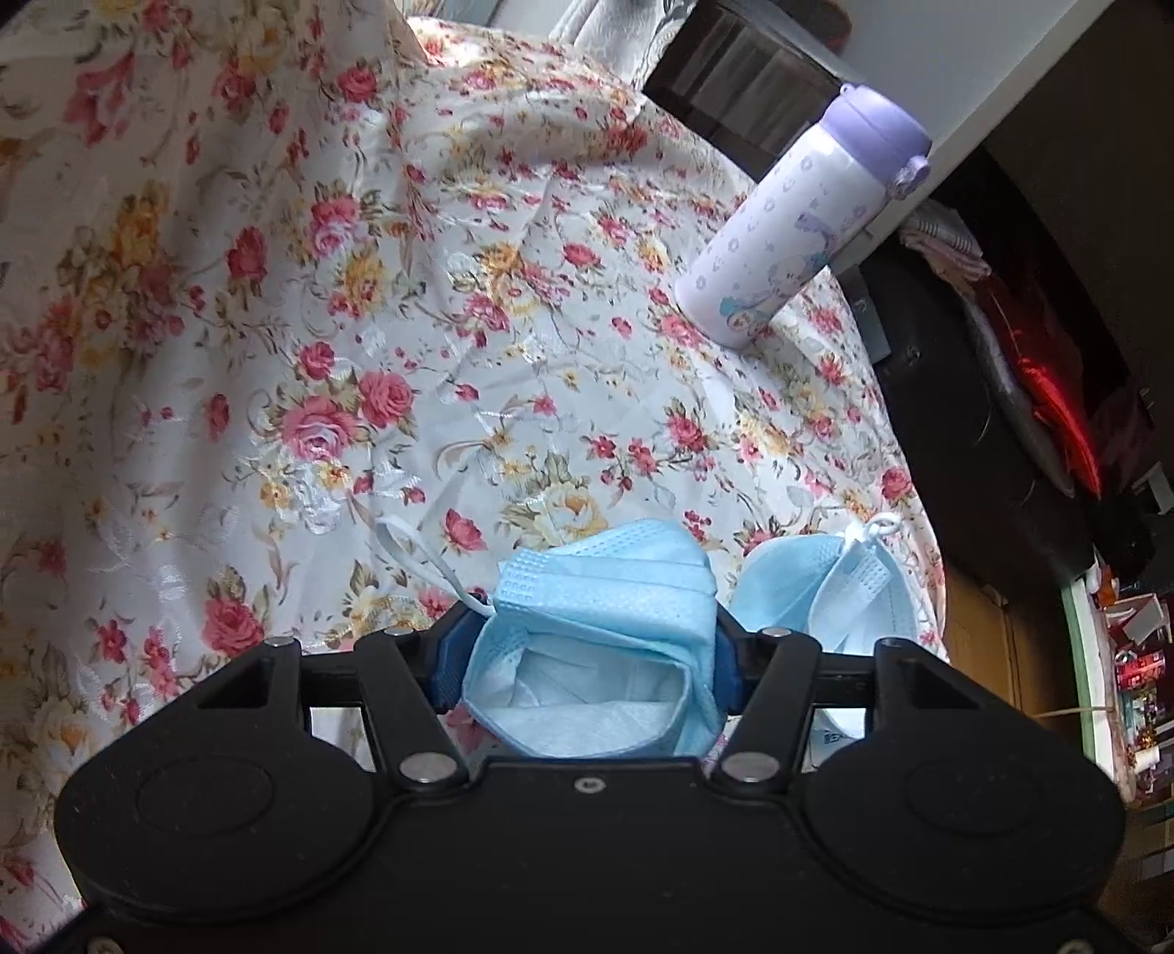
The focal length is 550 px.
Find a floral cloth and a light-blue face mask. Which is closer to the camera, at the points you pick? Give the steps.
Floral cloth: at (328, 266), depth ≈ 19.7 cm
Light-blue face mask: at (593, 654), depth ≈ 11.9 cm
Depths: 11.9 < 19.7
Answer: light-blue face mask
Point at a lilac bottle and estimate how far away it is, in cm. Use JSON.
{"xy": [862, 157], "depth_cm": 22.2}
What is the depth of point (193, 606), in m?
0.125
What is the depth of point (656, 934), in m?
0.037
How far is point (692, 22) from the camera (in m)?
0.500
